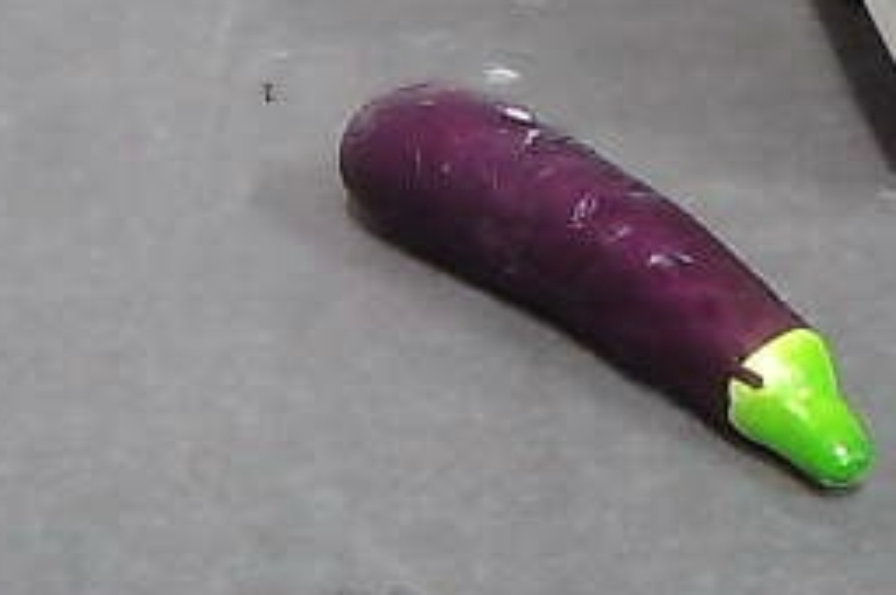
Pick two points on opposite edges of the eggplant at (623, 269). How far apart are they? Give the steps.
Actual span ~ 3.8 cm
Edges: (583, 341), (664, 198)
Apparent span = sqrt((664 - 583)**2 + (341 - 198)**2) = 164 px
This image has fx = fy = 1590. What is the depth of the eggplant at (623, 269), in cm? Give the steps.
Depth = focal length * actual span / apparent span = 1590 * 3.8 / 164 = 36.8 cm
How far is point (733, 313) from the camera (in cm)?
33.9
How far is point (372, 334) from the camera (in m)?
0.39
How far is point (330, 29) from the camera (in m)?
0.55
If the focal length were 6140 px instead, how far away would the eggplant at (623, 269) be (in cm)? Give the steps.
Depth = focal length * actual span / apparent span = 6140 * 3.8 / 164 = 142.3 cm
